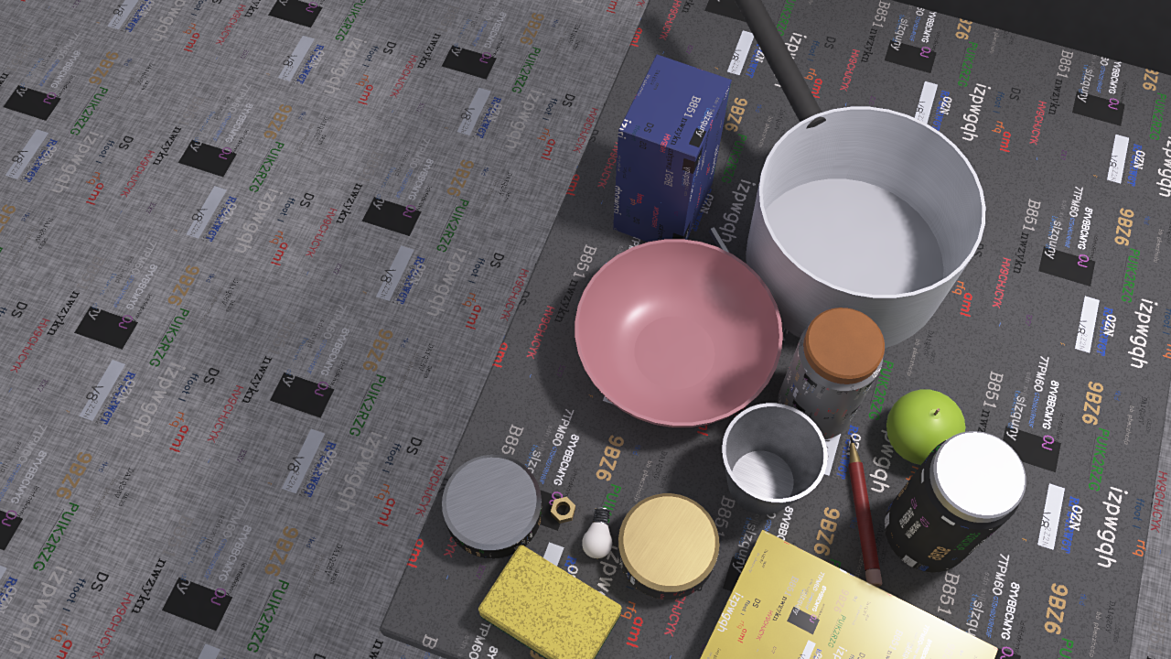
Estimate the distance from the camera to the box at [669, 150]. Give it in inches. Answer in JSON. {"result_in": 39.6}
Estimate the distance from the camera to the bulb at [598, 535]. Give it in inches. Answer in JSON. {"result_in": 39.2}
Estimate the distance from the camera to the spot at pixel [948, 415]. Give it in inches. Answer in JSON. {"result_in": 39.8}
